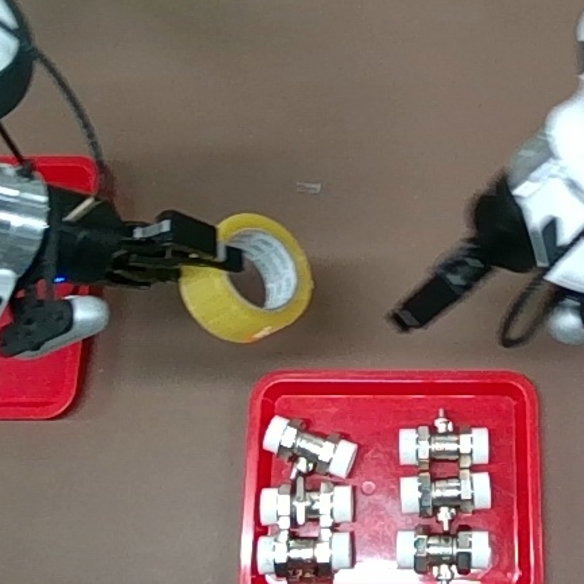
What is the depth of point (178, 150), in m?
1.167
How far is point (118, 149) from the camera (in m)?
1.165
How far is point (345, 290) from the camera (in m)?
1.101
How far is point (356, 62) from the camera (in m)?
1.208
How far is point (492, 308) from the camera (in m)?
1.096
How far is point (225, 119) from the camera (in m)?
1.181
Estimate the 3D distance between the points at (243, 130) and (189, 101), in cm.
8.7
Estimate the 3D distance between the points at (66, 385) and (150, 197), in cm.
25.9
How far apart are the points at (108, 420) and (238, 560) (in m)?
0.232
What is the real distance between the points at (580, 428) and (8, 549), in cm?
67.3
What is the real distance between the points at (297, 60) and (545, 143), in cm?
69.1
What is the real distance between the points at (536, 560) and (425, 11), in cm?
73.2
